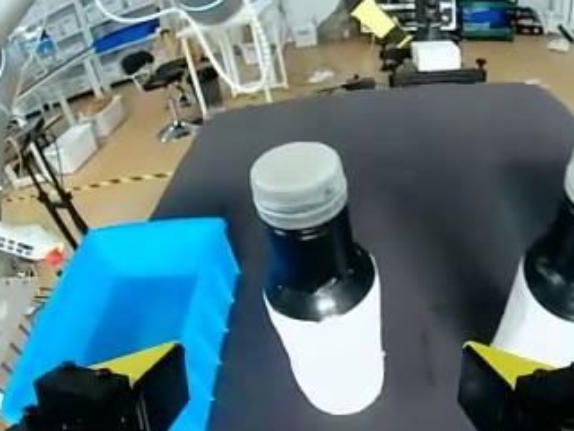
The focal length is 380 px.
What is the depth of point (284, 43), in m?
3.733
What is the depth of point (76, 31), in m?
3.364
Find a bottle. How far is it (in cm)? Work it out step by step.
Position in the image: (321, 282)
Endpoints: (266, 285), (375, 272)
Span in pixels = √((375 − 266)² + (285 − 272)²) = 110 px
Real span ≈ 5.4 cm
Distance from the camera = focal length × real span / span in pixels = 380 × 5.4 / 110 = 18.7 cm
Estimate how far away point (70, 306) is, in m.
0.295
